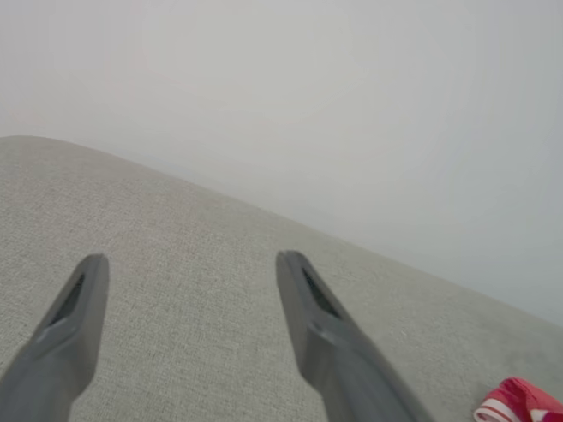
Prompt: Judging by depth only, is pixel (138, 212) nearer to the viewer than pixel (80, 66)?
Response: Yes

Prompt: What depth would a depth sensor at the camera report for pixel (59, 337)?
Response: 7.1 cm

Prompt: Could you check if pixel (187, 34) is closer to the camera than 33 cm?
Response: No

Prompt: Would you say pixel (404, 284) sits under 20 cm away from the camera?
Response: No

